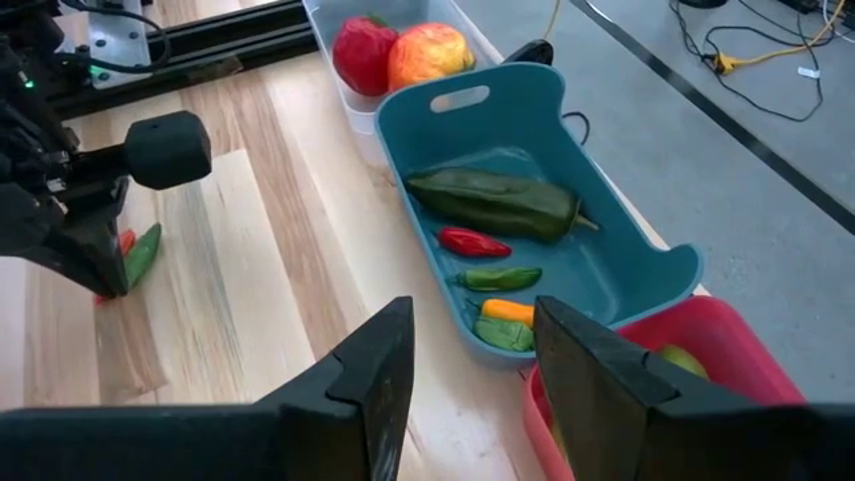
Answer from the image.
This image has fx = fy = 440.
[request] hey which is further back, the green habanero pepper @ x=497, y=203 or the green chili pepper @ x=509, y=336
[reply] the green habanero pepper
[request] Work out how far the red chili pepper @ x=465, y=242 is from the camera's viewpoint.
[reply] Roughly 32.1 cm.
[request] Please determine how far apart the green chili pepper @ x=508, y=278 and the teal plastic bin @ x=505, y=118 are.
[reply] Just about 13.4 cm.
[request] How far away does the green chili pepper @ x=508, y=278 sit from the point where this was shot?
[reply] Approximately 30.7 cm.
